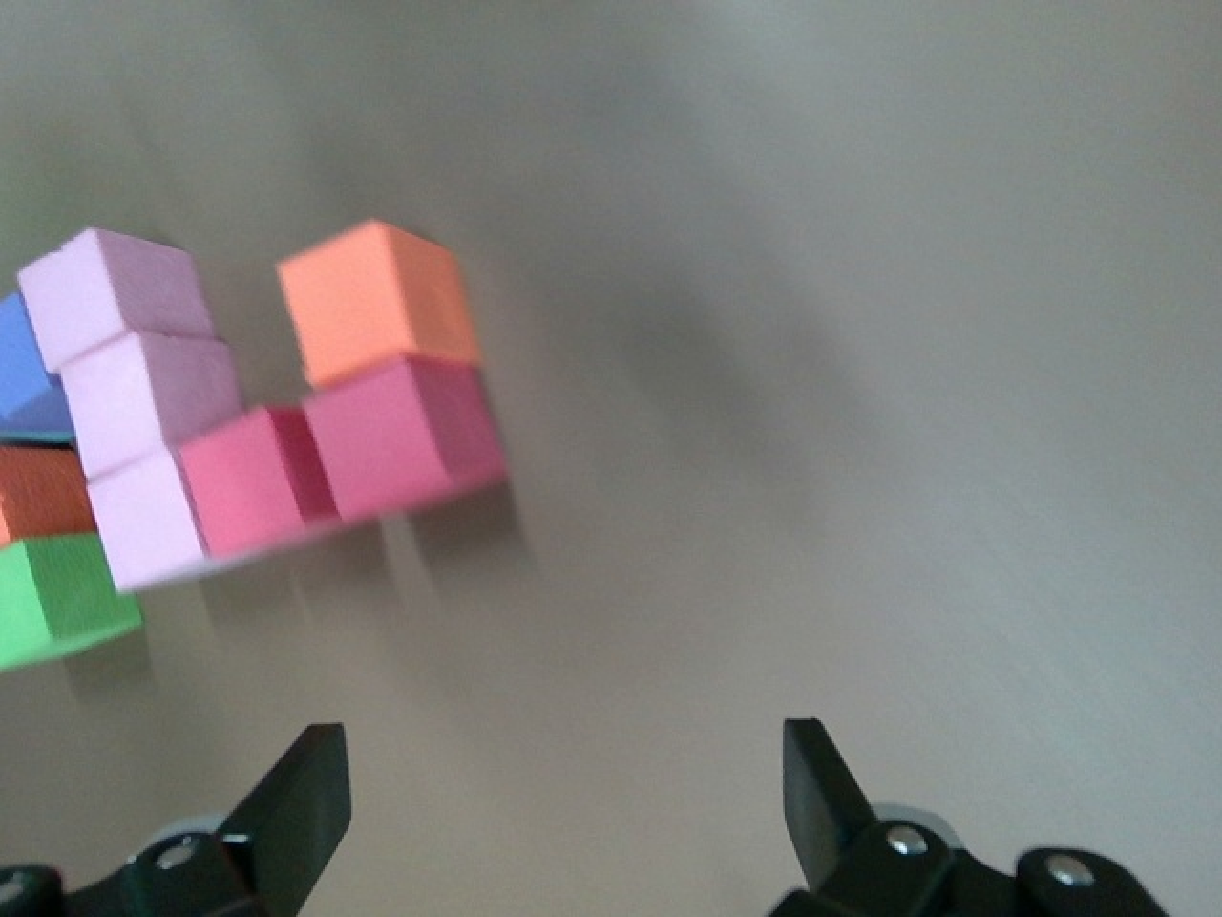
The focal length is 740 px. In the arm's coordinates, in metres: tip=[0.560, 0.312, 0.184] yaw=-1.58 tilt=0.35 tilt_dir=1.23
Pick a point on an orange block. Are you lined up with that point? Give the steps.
Orange block: pixel (375, 295)
Where the gripper would land: (722, 587)
Gap right in the image ≈ -0.140 m
Gap up in the image ≈ 0.134 m
Image right, in the arm's axes = (cos(yaw), sin(yaw)) = (cos(-1.58), sin(-1.58)) = (-0.009, -1.000)
Image up, in the arm's axes = (-sin(yaw), cos(yaw)) = (1.000, -0.009)
Move = gap right × image right + gap up × image up = -0.140 × (-0.009, -1.000) + 0.134 × (1.000, -0.009) = (0.135, 0.139) m
Target = tip + move = (0.560, 0.312) + (0.135, 0.139) = (0.695, 0.451) m
Distance to move = √(0.135² + 0.139²) = 0.194 m
Lined up (within 0.02 m)? 0.194 ≥ 0.02, so no
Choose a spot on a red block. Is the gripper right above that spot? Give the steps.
Red block: pixel (260, 495)
Where the gripper would land: (722, 587)
Gap right in the image ≈ -0.208 m
Gap up in the image ≈ 0.045 m
Image right, in the arm's axes = (cos(yaw), sin(yaw)) = (cos(-1.58), sin(-1.58)) = (-0.009, -1.000)
Image up, in the arm's axes = (-sin(yaw), cos(yaw)) = (1.000, -0.009)
Move = gap right × image right + gap up × image up = -0.208 × (-0.009, -1.000) + 0.045 × (1.000, -0.009) = (0.047, 0.208) m
Target = tip + move = (0.560, 0.312) + (0.047, 0.208) = (0.607, 0.520) m
Distance to move = √(0.047² + 0.208²) = 0.213 m
Lined up (within 0.02 m)? 0.213 ≥ 0.02, so no
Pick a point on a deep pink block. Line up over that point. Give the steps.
Deep pink block: pixel (405, 434)
Where the gripper would land: (722, 587)
Gap right in the image ≈ -0.126 m
Gap up in the image ≈ 0.072 m
Image right, in the arm's axes = (cos(yaw), sin(yaw)) = (cos(-1.58), sin(-1.58)) = (-0.009, -1.000)
Image up, in the arm's axes = (-sin(yaw), cos(yaw)) = (1.000, -0.009)
Move = gap right × image right + gap up × image up = -0.126 × (-0.009, -1.000) + 0.072 × (1.000, -0.009) = (0.073, 0.125) m
Target = tip + move = (0.560, 0.312) + (0.073, 0.125) = (0.633, 0.437) m
Distance to move = √(0.073² + 0.125²) = 0.145 m
Lined up to begin with (within 0.02 m)? 0.145 ≥ 0.02, so no
